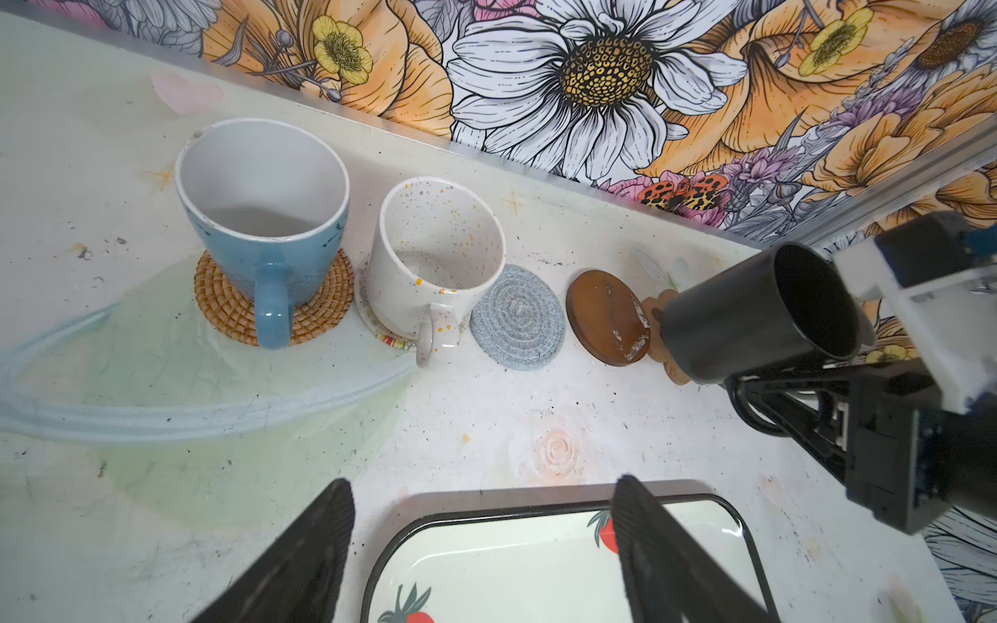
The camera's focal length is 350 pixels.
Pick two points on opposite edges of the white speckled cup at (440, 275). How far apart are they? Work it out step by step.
Physical size ≈ 7.5 cm
Edges: (374, 235), (480, 299)
Size in pixels = sqrt((480 - 374)^2 + (299 - 235)^2) = 124 px
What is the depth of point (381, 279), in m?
0.234
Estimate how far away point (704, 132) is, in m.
0.481
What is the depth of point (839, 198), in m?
0.616
